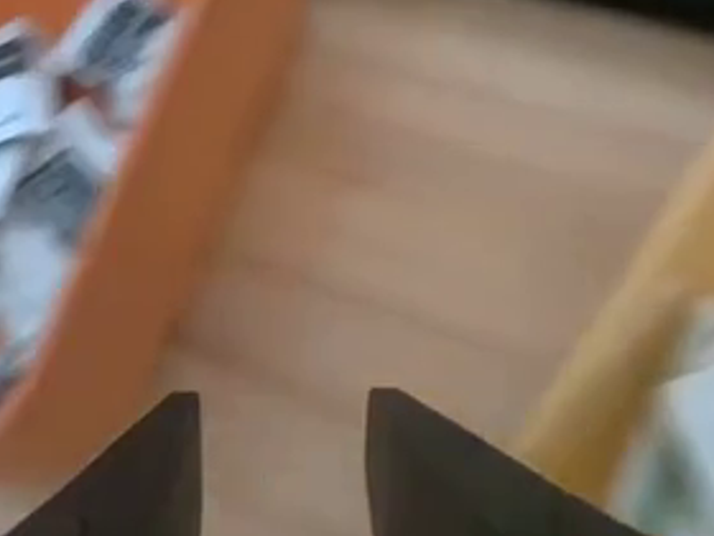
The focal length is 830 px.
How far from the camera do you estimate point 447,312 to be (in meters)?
0.212

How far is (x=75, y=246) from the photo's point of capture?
0.695ft

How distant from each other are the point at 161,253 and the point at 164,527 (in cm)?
12.0

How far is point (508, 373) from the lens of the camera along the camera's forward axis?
0.675 feet

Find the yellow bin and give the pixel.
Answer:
(679, 279)

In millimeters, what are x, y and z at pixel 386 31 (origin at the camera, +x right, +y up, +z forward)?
(7, 68, 245)

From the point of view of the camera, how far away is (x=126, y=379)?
0.598 feet

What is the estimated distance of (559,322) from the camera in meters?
0.209

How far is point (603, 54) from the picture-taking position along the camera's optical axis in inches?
9.25

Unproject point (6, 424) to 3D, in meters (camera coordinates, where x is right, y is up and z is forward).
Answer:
(-0.059, -0.027, 0.131)

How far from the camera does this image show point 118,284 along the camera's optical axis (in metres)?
0.160

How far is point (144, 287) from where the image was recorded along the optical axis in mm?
175

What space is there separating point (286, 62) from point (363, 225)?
55 mm

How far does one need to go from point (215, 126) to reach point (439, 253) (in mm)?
67

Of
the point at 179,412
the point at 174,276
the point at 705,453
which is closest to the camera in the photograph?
the point at 179,412

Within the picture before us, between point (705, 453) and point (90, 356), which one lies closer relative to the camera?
point (90, 356)

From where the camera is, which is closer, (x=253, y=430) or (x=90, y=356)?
(x=90, y=356)

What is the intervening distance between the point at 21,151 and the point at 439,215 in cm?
11.4
